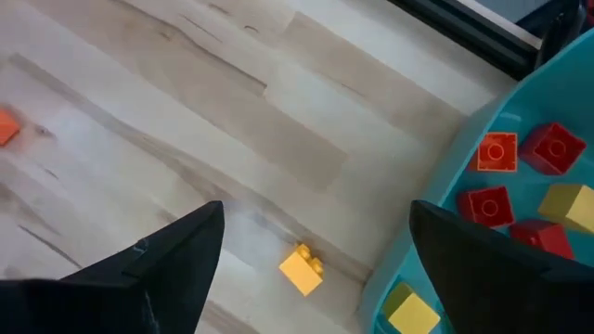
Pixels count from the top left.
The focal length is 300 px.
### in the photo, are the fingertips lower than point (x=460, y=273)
no

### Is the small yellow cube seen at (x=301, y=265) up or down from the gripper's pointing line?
down

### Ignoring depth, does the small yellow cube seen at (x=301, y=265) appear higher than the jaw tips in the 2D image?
no

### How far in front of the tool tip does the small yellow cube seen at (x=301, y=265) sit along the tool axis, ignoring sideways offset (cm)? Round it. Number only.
10

